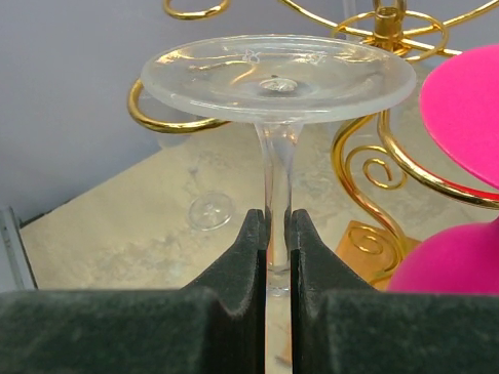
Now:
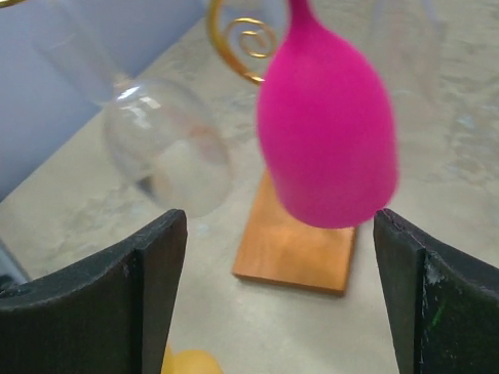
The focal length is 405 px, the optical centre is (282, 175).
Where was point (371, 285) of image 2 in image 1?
out of view
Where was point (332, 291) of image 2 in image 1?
out of view
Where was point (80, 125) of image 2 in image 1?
[138, 156]
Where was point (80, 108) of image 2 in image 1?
[144, 140]
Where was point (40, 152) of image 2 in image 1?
[92, 174]
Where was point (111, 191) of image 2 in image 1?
[154, 241]
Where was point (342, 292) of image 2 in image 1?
out of view
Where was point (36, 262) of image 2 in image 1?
hidden
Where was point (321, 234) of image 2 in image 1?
hidden
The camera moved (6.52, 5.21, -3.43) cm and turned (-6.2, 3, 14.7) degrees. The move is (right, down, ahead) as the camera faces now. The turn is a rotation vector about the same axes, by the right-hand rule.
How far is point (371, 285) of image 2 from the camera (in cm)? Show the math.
Same point in image 1: out of view, so can't triangulate
Estimated depth ≈ 39.8 cm
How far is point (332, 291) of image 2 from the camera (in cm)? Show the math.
Same point in image 1: out of view, so can't triangulate
Estimated depth ≈ 39.1 cm
